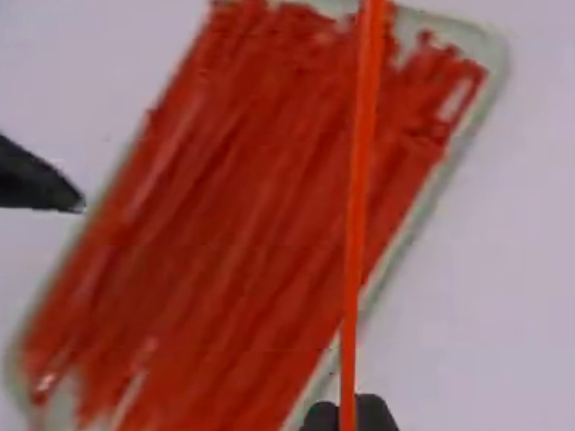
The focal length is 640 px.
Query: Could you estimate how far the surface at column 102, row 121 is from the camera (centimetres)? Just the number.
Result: 57.2
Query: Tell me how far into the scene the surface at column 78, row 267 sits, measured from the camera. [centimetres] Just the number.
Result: 50.9
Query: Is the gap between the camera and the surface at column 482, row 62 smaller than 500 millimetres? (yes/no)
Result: Yes
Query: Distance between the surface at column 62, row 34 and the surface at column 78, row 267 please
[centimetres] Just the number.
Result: 29.2
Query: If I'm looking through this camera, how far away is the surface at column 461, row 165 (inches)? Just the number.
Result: 13.7
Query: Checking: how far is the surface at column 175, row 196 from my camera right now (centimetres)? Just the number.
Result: 46.8
